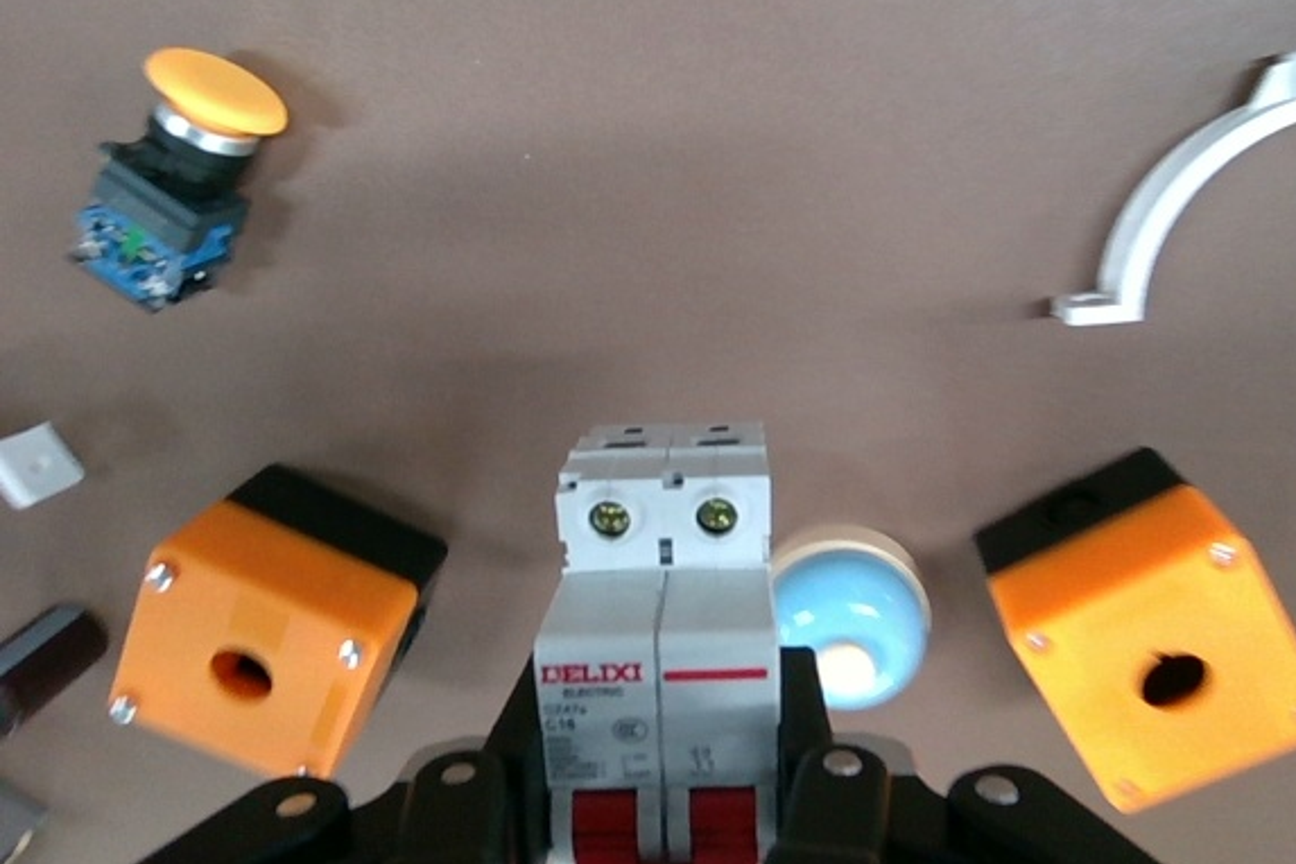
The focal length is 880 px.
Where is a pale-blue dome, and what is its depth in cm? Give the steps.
Pixel: (858, 609)
Opposite edges: (826, 525), (878, 705)
Size in pixels = √((878 - 826)² + (705 - 525)²) = 187 px
Real size ≈ 6.4 cm
Depth = focal length · real size / size in pixels = 880 · 6.4 / 187 = 30.1 cm
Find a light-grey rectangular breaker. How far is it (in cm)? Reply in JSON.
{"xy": [661, 618], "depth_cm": 12.9}
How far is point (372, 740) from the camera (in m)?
0.376
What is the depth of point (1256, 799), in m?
0.353
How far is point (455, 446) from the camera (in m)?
0.325
